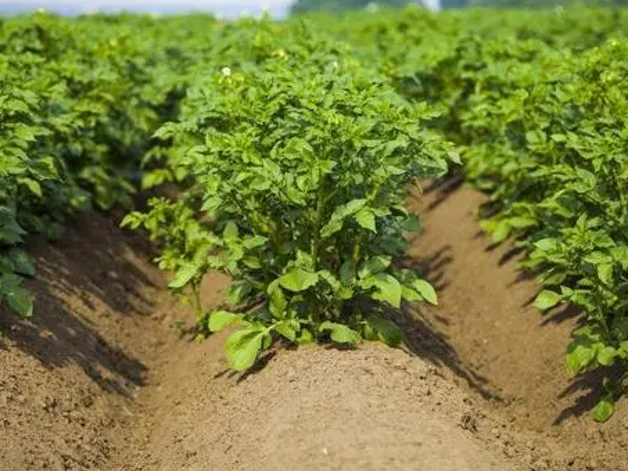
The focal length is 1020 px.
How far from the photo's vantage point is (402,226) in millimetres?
5375

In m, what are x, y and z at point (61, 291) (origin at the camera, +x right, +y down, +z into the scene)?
(-1.69, 0.38, 6.84)

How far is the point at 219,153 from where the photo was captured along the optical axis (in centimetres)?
527

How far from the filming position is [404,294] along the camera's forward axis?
511cm

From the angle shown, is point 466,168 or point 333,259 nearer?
point 333,259

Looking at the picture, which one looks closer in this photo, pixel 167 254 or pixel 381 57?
pixel 167 254

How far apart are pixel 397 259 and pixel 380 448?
380cm

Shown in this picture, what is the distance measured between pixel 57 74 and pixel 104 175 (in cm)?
86

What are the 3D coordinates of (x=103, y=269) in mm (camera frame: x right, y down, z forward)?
(-1574, 253, 7630)

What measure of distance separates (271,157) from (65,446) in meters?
1.76

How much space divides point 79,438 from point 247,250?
4.25 feet

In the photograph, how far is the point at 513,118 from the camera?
6903mm

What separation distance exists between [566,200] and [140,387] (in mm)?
2798

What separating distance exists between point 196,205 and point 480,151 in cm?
228

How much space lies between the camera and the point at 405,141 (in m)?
5.03

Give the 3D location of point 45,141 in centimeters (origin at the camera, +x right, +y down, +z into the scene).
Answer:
(-184, -64, 699)

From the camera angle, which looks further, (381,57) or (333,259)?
(381,57)

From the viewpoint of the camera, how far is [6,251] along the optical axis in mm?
6562

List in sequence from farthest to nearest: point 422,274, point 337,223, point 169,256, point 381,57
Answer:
point 381,57 → point 422,274 → point 169,256 → point 337,223

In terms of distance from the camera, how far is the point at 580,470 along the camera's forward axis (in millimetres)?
4983

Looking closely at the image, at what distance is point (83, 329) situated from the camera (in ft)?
21.3

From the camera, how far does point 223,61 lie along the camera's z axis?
26.6ft

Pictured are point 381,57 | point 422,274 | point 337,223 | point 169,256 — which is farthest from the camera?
point 381,57
